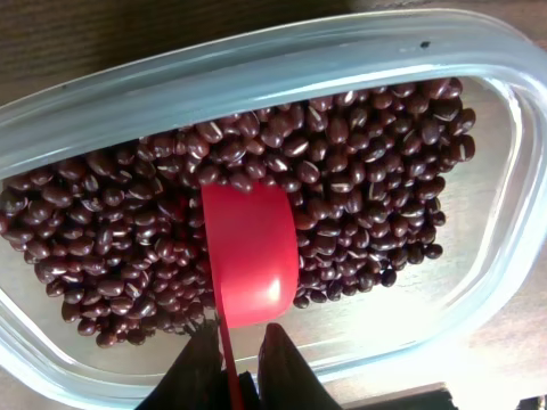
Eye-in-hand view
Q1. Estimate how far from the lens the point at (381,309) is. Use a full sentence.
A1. The distance from the camera to the point at (381,309) is 253mm.

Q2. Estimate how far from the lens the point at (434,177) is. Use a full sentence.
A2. The distance from the camera to the point at (434,177) is 122mm.

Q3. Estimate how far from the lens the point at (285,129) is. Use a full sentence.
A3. The distance from the camera to the point at (285,129) is 98mm.

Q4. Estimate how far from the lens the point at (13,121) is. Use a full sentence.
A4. The distance from the camera to the point at (13,121) is 67mm.

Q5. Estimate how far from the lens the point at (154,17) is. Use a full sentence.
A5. The distance from the camera to the point at (154,17) is 122mm.

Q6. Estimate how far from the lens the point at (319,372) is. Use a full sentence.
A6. The distance from the camera to the point at (319,372) is 292mm.

